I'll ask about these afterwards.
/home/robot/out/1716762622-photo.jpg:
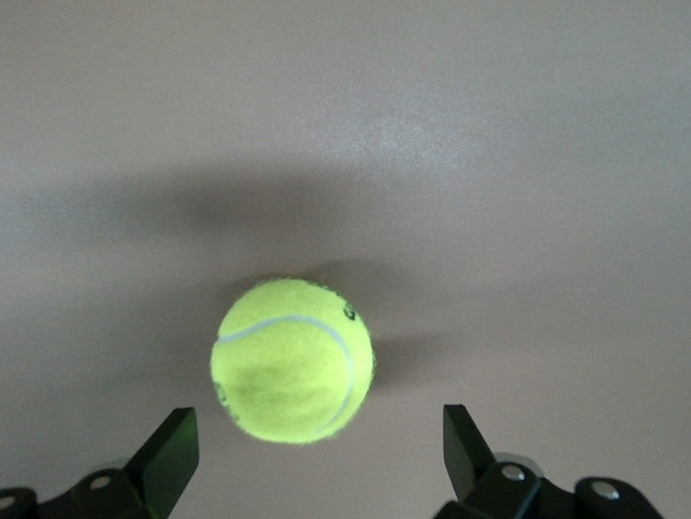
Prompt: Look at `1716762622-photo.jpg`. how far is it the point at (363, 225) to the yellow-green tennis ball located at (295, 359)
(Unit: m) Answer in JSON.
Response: {"result_m": 0.077}

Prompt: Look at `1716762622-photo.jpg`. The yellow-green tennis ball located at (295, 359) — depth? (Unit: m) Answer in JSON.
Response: {"result_m": 0.152}

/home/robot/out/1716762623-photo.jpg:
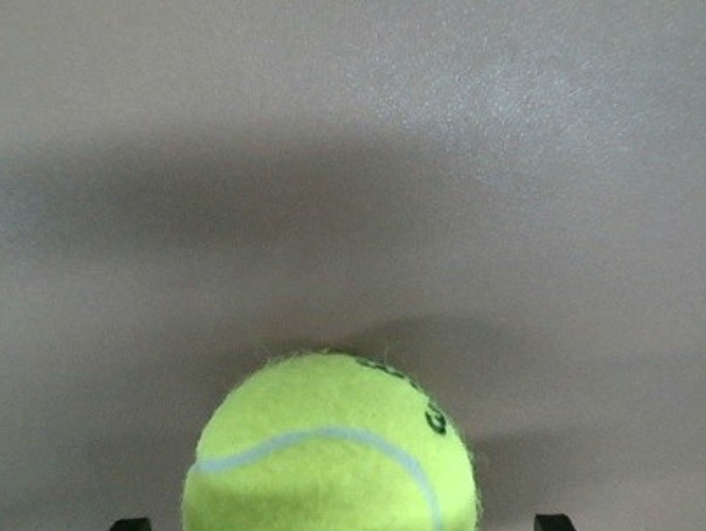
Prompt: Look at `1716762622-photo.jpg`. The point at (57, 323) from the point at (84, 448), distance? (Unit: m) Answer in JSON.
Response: {"result_m": 0.067}

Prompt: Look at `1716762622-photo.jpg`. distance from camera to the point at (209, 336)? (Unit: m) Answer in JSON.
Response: {"result_m": 0.207}

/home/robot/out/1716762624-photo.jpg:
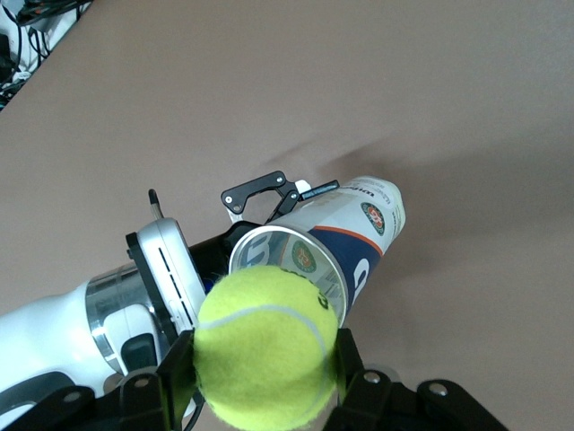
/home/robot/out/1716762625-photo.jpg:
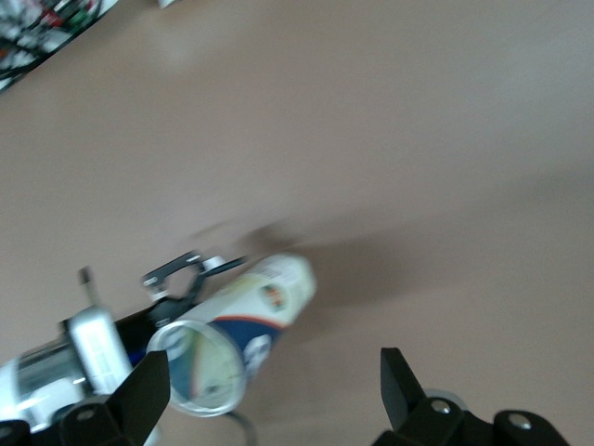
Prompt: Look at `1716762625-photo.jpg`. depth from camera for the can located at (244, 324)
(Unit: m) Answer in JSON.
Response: {"result_m": 0.287}

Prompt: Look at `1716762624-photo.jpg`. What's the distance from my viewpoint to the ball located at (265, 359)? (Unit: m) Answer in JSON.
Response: {"result_m": 0.127}

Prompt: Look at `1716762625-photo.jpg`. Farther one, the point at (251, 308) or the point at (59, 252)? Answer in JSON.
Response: {"result": "point at (59, 252)"}

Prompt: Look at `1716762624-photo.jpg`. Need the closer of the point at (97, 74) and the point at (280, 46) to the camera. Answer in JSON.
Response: {"result": "point at (280, 46)"}

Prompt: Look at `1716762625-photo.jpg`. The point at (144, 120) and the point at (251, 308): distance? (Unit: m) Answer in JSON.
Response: {"result_m": 0.322}

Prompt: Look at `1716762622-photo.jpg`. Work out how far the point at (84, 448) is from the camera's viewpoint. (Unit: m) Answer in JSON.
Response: {"result_m": 0.213}

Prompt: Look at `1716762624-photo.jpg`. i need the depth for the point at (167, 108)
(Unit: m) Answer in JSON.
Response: {"result_m": 0.474}

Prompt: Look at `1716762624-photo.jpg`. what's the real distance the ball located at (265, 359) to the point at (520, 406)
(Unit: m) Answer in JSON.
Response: {"result_m": 0.361}

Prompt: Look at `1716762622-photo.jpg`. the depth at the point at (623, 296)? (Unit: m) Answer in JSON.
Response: {"result_m": 0.217}

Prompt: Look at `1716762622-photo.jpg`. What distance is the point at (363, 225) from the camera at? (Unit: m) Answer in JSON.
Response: {"result_m": 0.202}

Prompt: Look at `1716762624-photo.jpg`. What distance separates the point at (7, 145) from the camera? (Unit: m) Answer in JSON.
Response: {"result_m": 0.693}

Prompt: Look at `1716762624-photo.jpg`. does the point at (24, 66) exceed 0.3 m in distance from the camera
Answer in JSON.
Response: {"result": true}

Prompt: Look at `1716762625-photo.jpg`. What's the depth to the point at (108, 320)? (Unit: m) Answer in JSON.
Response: {"result_m": 0.267}

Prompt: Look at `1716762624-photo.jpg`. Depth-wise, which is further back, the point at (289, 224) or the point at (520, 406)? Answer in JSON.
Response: {"result": "point at (520, 406)"}

